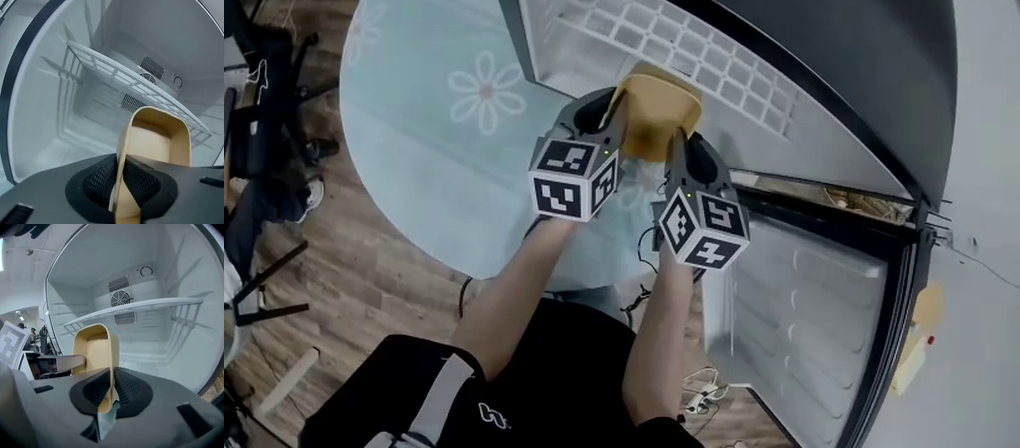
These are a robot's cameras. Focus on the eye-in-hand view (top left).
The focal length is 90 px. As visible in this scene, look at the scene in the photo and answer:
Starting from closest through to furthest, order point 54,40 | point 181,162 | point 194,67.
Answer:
point 54,40 → point 181,162 → point 194,67

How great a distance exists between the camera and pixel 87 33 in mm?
111

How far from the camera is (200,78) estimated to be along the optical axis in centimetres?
21.9

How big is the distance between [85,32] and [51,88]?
0.098 meters

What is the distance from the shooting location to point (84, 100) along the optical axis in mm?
265

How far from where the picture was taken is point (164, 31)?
0.153 m

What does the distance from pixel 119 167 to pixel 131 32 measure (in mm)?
337

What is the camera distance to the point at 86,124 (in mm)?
283

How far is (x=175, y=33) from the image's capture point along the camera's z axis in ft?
0.461

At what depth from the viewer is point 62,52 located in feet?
0.305

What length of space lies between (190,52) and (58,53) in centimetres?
30.5

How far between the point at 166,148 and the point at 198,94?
251 mm

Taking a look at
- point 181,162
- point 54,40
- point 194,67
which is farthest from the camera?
point 194,67

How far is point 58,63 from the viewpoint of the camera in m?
0.098

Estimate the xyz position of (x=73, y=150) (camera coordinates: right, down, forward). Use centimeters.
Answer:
(-11.2, 11.1, 23.9)

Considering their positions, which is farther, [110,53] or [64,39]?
[110,53]

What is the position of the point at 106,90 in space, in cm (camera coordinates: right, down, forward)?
(-1.8, -6.5, 26.6)

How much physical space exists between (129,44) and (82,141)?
0.351 metres

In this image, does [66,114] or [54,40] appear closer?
[54,40]

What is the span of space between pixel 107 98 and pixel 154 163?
0.739 ft

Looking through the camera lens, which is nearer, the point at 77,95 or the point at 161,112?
the point at 161,112

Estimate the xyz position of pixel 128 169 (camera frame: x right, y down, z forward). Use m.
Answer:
(0.017, 0.064, 0.089)

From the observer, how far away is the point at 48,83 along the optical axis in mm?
101
